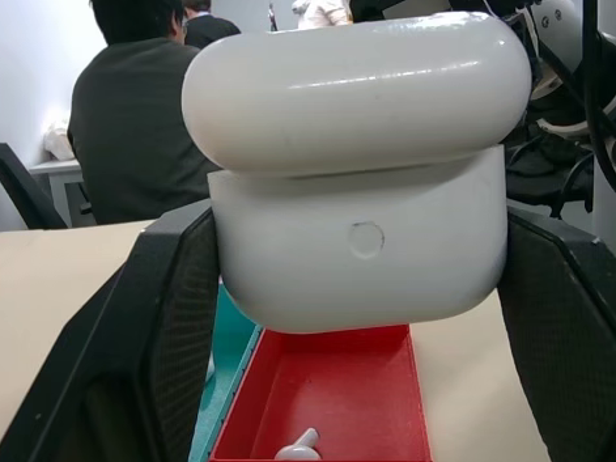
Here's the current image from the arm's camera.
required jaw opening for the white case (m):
0.051
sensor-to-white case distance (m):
0.085
